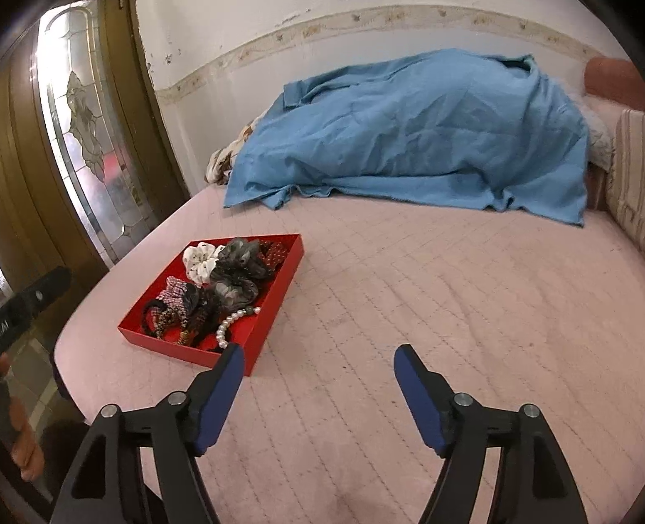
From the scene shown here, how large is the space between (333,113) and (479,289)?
0.573 meters

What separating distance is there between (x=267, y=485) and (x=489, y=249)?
1.394ft

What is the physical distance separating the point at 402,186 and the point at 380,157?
84mm

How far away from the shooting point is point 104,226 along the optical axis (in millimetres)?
775

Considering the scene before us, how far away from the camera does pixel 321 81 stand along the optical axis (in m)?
0.727

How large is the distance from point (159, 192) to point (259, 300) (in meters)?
1.076

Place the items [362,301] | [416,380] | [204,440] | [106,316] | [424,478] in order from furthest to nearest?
[106,316], [362,301], [424,478], [416,380], [204,440]

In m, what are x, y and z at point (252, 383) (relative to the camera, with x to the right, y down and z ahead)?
(-0.073, 0.124, 0.235)

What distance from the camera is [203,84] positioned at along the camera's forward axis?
0.872 metres

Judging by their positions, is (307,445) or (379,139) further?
(379,139)

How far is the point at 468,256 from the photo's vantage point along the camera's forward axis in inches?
13.47

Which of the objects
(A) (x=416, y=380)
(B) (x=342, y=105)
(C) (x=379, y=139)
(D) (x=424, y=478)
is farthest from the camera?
(B) (x=342, y=105)

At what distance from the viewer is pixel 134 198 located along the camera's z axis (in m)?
0.907

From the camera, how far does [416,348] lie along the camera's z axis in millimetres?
242

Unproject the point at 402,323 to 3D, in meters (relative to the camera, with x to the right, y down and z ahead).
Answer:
(0.091, 0.068, 0.272)

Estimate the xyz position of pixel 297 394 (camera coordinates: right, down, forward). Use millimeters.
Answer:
(-24, 126, 220)

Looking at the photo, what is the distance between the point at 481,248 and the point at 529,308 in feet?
0.446

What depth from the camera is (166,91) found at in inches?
34.96

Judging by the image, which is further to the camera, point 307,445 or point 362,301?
point 362,301

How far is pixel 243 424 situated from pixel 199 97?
1287mm

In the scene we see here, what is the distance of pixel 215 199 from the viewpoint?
74.6 centimetres

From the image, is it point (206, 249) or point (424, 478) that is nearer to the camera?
point (424, 478)

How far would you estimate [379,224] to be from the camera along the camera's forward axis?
1.502 ft
